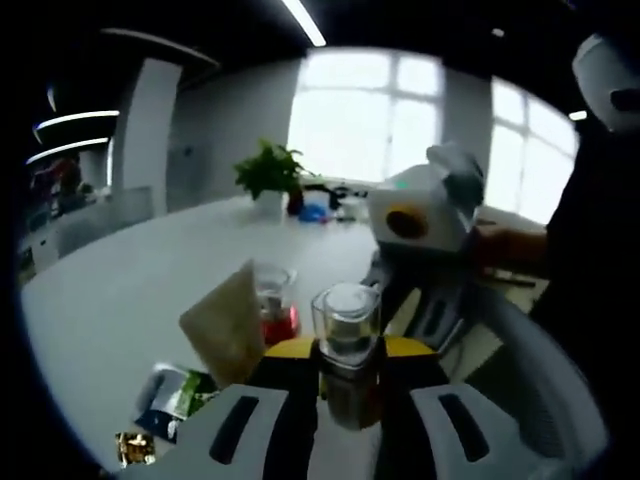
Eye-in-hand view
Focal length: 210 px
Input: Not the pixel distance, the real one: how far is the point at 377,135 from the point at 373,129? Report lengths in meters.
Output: 0.08 metres
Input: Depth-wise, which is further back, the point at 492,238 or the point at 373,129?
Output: The point at 373,129
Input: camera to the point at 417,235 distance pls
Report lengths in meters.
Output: 0.13 metres
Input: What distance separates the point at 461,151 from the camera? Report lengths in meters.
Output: 0.12 metres
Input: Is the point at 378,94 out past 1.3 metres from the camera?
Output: Yep
